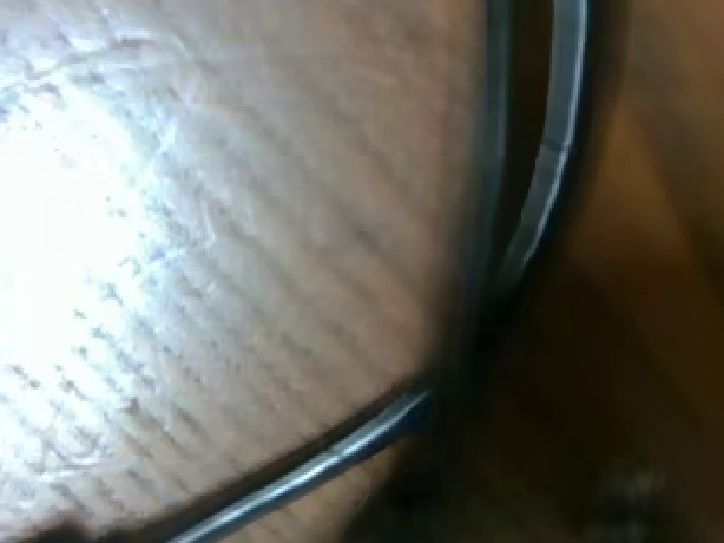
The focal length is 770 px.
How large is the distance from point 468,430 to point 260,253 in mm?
33

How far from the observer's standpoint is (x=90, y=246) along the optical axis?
90 millimetres

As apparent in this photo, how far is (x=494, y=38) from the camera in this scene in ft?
0.253

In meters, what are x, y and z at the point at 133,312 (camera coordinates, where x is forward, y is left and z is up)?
(0.092, 0.025, -0.005)

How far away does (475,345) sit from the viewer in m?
0.089

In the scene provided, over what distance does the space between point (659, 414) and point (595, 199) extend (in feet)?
0.095

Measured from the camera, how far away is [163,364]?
0.309ft

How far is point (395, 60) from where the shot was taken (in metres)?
0.079

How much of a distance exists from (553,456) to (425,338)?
0.075 ft

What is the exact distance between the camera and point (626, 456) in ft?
0.304

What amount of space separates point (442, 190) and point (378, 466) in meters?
0.036

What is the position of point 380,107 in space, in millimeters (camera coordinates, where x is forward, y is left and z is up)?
(81, -2, 17)

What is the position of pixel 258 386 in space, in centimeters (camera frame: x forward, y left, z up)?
(9.4, 1.2, -1.4)

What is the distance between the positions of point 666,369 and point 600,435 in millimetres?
12

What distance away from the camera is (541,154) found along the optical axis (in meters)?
0.081

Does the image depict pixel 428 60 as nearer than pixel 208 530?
Yes

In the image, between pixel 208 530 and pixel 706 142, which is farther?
pixel 208 530

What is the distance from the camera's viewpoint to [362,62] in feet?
0.261

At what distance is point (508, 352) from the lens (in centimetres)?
8.9
